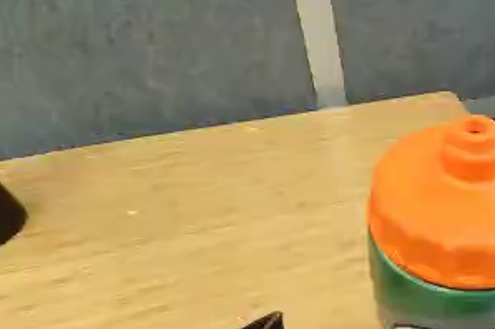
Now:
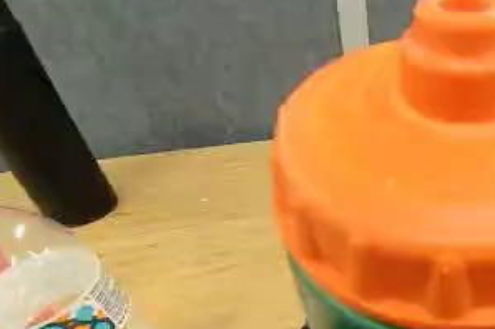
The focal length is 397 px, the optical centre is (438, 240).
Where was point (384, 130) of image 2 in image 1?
moved
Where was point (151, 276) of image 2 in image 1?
[59, 327]
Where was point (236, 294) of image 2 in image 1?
out of view
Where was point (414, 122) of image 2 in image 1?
moved
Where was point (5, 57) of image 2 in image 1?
out of view
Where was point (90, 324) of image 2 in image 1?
out of view
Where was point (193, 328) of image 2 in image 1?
out of view
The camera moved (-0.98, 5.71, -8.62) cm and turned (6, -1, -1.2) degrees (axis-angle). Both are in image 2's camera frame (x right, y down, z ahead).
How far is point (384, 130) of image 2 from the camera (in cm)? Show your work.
Same point in image 1: it moved, so can't triangulate
Depth ≈ 6.2 cm
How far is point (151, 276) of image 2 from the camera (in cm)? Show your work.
Same point in image 1: (59, 327)
Lens distortion: too large to triangulate
Depth ≈ 38.3 cm
